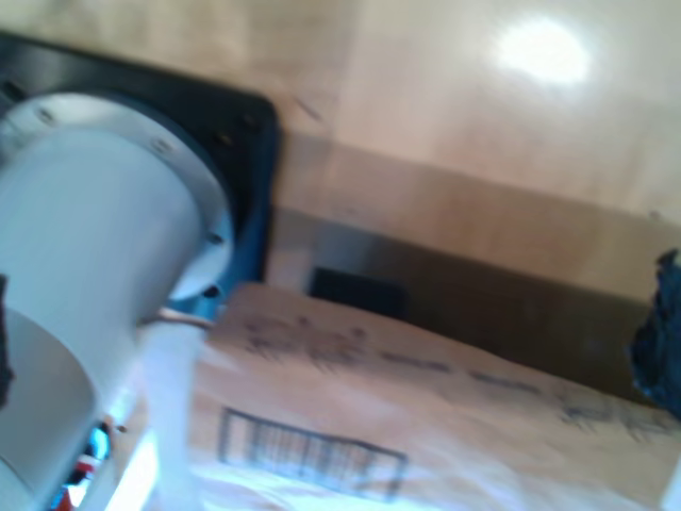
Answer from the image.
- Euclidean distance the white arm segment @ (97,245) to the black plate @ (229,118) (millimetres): 80
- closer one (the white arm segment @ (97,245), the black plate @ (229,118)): white arm segment
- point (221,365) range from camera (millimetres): 252
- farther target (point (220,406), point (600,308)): point (600,308)
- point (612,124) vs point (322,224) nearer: point (612,124)
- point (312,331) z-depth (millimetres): 257
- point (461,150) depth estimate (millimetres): 276
